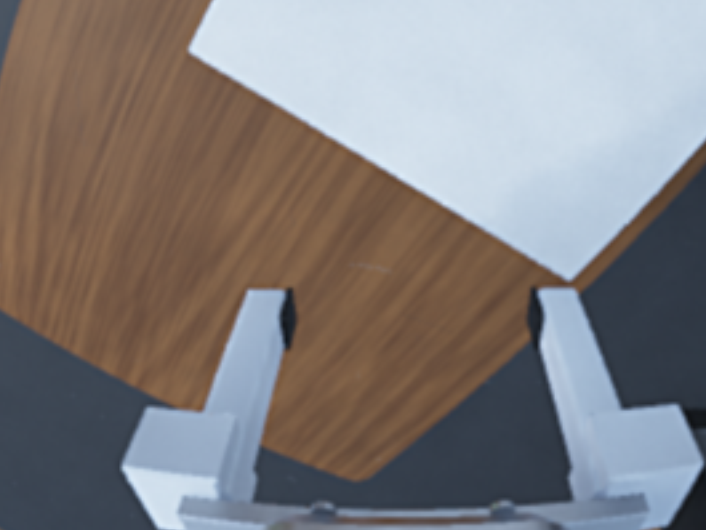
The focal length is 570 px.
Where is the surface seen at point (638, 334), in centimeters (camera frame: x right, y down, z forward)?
(15.5, 4.1, 28.2)

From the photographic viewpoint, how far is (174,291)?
0.289 metres

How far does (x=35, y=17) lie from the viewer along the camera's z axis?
205 millimetres

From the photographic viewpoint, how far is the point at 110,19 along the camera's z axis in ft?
0.672

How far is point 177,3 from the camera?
0.199 m

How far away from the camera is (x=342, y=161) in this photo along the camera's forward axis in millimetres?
235

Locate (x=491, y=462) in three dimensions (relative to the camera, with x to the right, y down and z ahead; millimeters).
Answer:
(90, 135, 360)

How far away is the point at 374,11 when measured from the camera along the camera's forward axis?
12.6 centimetres

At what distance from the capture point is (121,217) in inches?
10.39

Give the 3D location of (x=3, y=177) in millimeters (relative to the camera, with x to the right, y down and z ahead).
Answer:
(-185, -41, 257)

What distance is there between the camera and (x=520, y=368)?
303 mm

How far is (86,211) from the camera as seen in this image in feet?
0.868
